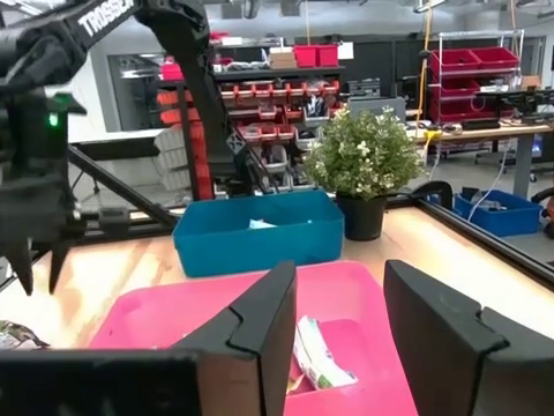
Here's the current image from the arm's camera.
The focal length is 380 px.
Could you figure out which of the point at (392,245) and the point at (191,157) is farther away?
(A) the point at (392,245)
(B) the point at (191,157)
(B) the point at (191,157)
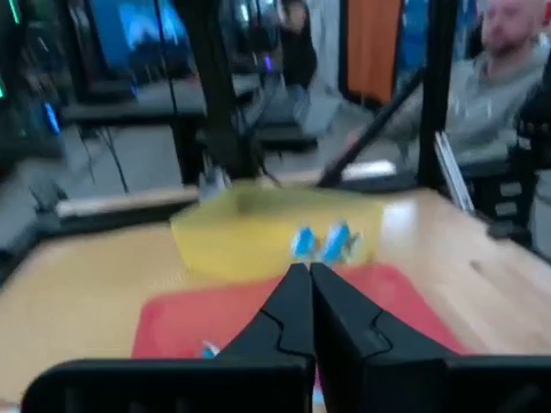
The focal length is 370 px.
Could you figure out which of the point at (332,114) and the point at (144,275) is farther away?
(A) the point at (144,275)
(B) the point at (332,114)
(B) the point at (332,114)
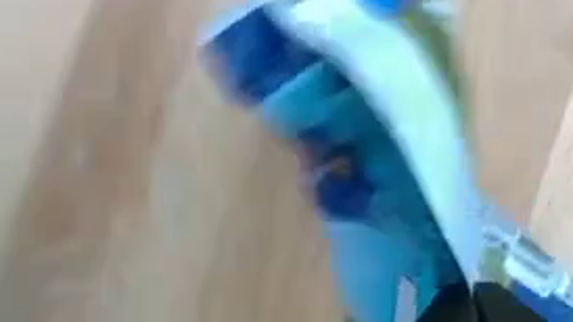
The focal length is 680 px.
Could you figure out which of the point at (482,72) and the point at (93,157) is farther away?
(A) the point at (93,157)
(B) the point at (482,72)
(B) the point at (482,72)
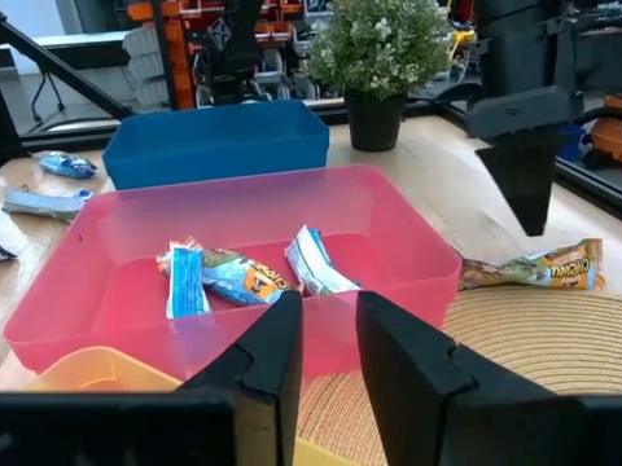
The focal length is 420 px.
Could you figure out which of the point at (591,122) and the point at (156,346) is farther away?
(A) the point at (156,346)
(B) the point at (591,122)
(B) the point at (591,122)
